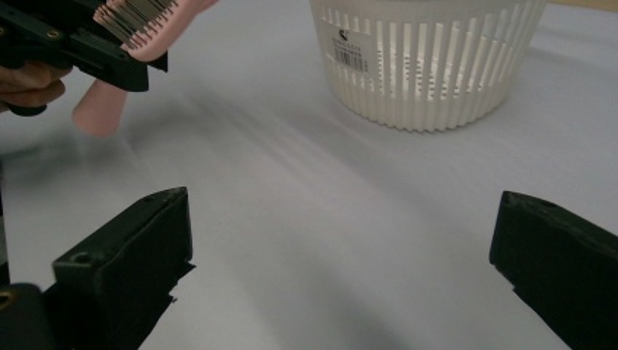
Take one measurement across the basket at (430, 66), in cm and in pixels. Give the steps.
Actual size ≈ 13.1 cm
Edge pixels: (324, 65), (519, 65)
Size in pixels = 519 - 324 = 195 px
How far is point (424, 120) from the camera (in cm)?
21.6
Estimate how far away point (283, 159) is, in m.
0.237
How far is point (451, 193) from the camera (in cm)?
19.1
